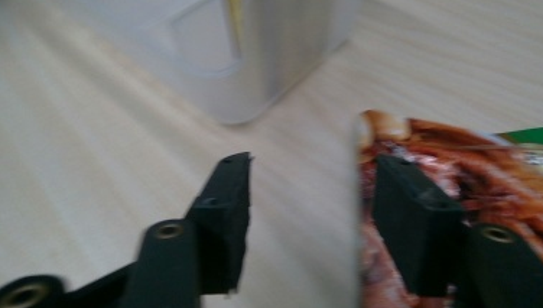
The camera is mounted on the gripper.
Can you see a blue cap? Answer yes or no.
No.
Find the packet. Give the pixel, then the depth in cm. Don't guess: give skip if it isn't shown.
(483, 159), 15.4 cm
